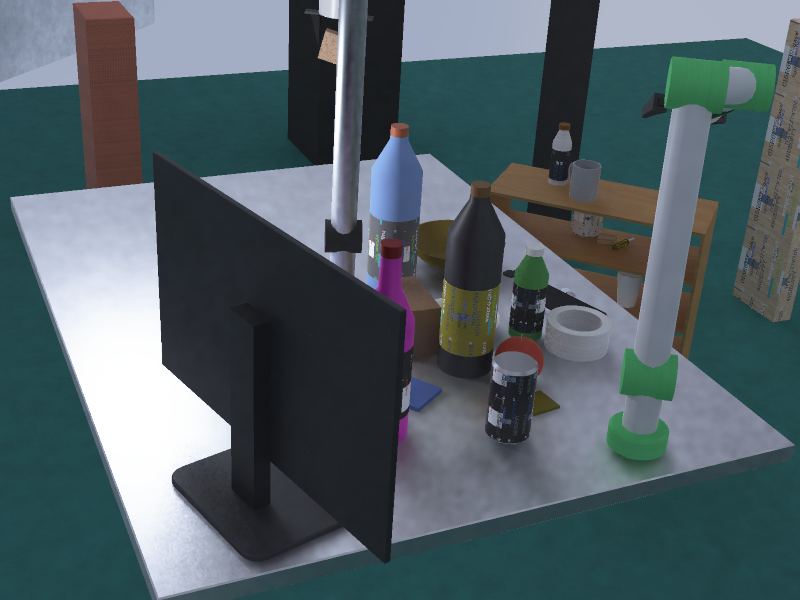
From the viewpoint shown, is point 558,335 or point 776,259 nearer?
point 558,335

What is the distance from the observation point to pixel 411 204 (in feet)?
6.439

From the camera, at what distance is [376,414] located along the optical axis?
1244 millimetres

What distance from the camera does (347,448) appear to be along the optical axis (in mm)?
1311

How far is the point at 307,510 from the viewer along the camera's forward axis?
4.891ft

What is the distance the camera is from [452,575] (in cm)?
279.4

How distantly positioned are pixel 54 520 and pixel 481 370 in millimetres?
1524

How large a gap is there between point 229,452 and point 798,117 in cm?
281.3

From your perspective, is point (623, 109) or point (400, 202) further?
point (623, 109)

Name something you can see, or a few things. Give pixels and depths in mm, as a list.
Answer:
- monitor (277,374): 1399 mm

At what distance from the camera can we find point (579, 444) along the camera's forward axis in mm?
1677

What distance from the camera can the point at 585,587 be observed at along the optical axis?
9.128 feet

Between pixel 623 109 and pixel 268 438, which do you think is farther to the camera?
pixel 623 109

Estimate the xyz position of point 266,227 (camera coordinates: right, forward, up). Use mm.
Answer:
(-154, 1331, 83)

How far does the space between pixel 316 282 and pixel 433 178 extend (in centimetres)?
134.1

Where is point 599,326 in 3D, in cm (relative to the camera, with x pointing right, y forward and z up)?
(33.3, 193.0, -4.4)

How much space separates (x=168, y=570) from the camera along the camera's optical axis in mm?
1390

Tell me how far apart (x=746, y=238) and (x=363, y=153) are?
1817mm
